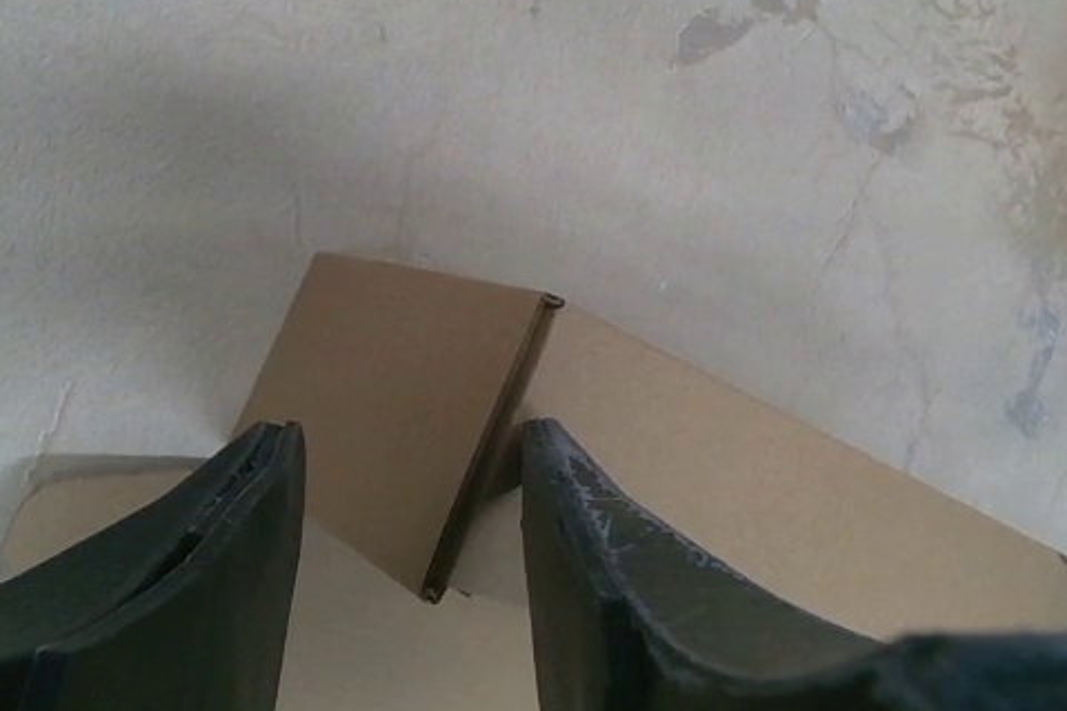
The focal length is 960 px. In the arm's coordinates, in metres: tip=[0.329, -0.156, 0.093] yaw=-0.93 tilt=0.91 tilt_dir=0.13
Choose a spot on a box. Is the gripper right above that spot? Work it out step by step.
Box: pixel (421, 358)
Going straight down, the gripper lands at: (408, 441)
Offset right in the image: about 0.010 m
Offset up in the image: about 0.010 m
Image right, in the arm's axes = (cos(yaw), sin(yaw)) = (cos(-0.93), sin(-0.93)) = (0.598, -0.802)
Image up, in the arm's axes = (-sin(yaw), cos(yaw)) = (0.802, 0.598)
Move = offset right * image right + offset up * image up = 0.010 * (0.598, -0.802) + 0.010 * (0.802, 0.598) = (0.014, -0.002) m
Target = tip + move = (0.329, -0.156) + (0.014, -0.002) = (0.343, -0.158) m
Length of the move = sqrt(0.014^2 + (-0.002)^2) = 0.014 m
Lined up (within 0.02 m)? 0.014 < 0.02, so yes
